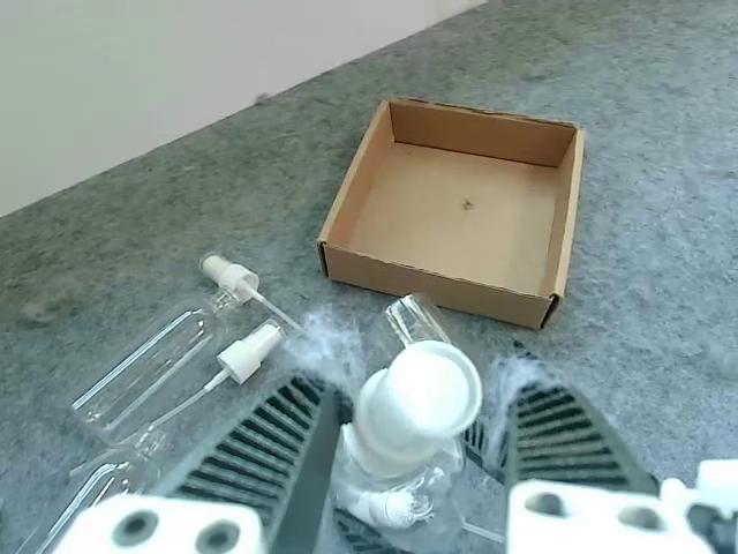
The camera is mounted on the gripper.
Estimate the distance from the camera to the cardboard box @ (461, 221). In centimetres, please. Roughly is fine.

39

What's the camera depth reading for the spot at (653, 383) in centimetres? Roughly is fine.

31

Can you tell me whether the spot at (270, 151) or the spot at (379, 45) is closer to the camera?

spot at (270, 151)

